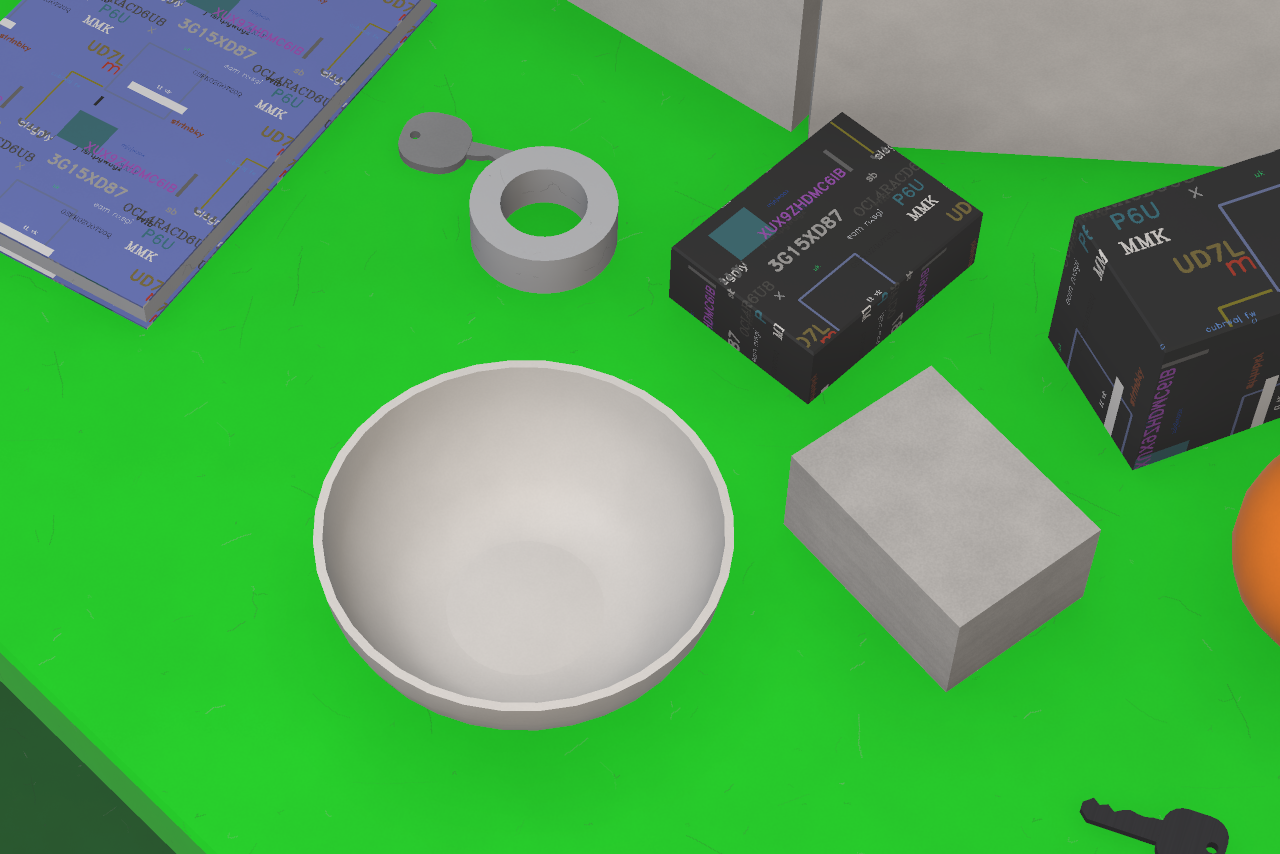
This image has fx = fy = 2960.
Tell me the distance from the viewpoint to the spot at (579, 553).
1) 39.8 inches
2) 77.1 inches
1)
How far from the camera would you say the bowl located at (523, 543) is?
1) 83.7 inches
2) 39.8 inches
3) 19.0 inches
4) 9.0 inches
2)
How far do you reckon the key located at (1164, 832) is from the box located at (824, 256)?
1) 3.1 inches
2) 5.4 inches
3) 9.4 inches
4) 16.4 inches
3)
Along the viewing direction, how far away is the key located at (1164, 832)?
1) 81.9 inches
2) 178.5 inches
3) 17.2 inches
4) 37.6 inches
4)
